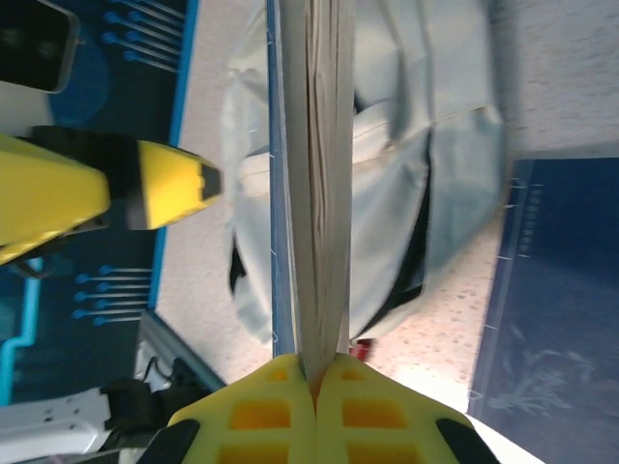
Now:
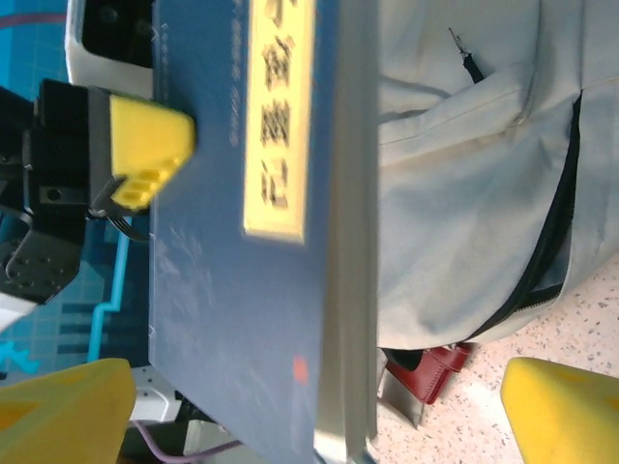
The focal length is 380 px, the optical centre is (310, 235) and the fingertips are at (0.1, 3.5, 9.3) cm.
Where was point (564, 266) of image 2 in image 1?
[426, 268]
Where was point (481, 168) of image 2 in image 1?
[364, 187]
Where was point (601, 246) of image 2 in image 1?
[449, 251]
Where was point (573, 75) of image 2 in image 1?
[425, 112]
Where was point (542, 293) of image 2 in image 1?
[412, 292]
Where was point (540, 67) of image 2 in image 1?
[403, 104]
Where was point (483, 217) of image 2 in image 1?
[365, 230]
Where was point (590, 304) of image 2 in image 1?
[454, 297]
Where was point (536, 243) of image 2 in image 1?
[405, 250]
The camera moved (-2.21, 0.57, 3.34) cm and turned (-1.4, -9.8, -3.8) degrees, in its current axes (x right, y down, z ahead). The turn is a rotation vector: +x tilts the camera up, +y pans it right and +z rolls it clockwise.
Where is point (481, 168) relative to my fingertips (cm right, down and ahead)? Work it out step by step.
In image 1: (364, 187)
Lens distortion: small
With the camera's turn undone = (364, 187) rotated by (1.4, 9.8, 3.8) degrees = (436, 181)
Disparity in x = 436 - 481 = -45 px
Pixels from centre = 436 - 310 = 126 px
Depth = (focal length * move right - pixels from centre * move ahead) / disparity = (380 * (-2.21) - 126 * 3.34) / (-45) = (-839.8 - 420.84) / (-45) = -1260.64 / (-45) = 28.0 cm
Right of the camera = (x - centre x) * depth / focal length = (481 - 310) * 28.0 / 380 = 12.6 cm
Down from the camera = (y - centre y) * depth / focal length = (168 - 235) * 28.0 / 380 = -4.9 cm
Offset = (right, down, depth) - fingertips = (12.6, -4.9, 28.0) - (0.1, 3.5, 9.3) = (12.5, -8.4, 18.7) cm
If I closed now, would that point be between the fingertips? no
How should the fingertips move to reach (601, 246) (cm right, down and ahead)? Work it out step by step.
In image 1: (449, 251)
Lens distortion: small
With the camera's turn undone = (449, 251) rotated by (1.4, 9.8, 3.8) degrees = (527, 255)
Disparity in x = 527 - 601 = -74 px
Pixels from centre = 527 - 310 = 217 px
Depth = (focal length * move right - pixels from centre * move ahead) / disparity = (380 * (-2.21) - 217 * 3.34) / (-74) = (-839.8 - 724.78) / (-74) = -1564.58 / (-74) = 21.1 cm
Right of the camera = (x - centre x) * depth / focal length = (601 - 310) * 21.1 / 380 = 16.2 cm
Down from the camera = (y - centre y) * depth / focal length = (246 - 235) * 21.1 / 380 = 0.6 cm
Offset = (right, down, depth) - fingertips = (16.2, 0.6, 21.1) - (0.1, 3.5, 9.3) = (16.1, -2.9, 11.8) cm
If I closed now, would that point be between the fingertips? no
